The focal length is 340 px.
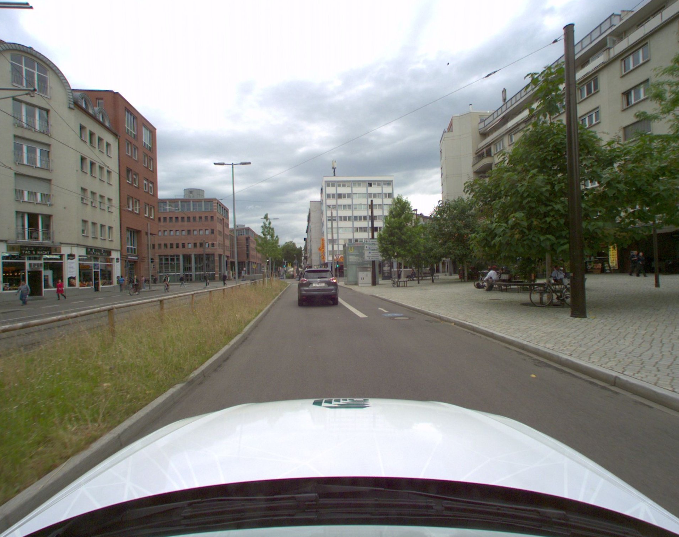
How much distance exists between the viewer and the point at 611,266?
95.4ft

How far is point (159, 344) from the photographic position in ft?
18.1

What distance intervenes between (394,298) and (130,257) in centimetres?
3676

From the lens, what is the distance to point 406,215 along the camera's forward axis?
1150 inches

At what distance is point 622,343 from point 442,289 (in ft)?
60.8

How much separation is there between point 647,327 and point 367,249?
25777 millimetres

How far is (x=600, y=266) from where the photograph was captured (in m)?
30.8

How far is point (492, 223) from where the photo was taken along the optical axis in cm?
1215

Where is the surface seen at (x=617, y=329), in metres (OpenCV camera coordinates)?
(6.08, 1.32, 7.56)

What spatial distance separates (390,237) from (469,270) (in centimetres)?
1031

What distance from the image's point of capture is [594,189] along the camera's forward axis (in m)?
11.2

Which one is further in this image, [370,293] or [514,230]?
[370,293]

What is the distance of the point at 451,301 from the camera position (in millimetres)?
14508

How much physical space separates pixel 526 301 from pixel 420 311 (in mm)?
4910

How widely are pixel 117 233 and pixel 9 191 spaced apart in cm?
1151

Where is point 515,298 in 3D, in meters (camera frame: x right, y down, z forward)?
(7.84, 1.34, 15.31)

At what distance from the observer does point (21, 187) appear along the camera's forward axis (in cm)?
2705

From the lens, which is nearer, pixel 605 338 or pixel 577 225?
pixel 605 338

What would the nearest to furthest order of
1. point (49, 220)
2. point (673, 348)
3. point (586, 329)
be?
1. point (673, 348)
2. point (586, 329)
3. point (49, 220)

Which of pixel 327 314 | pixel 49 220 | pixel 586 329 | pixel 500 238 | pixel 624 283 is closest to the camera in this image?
pixel 586 329

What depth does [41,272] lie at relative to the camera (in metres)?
28.0

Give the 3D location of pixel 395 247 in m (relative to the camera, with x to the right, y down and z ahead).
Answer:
(4.67, -1.72, 28.89)

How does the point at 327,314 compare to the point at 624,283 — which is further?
the point at 624,283
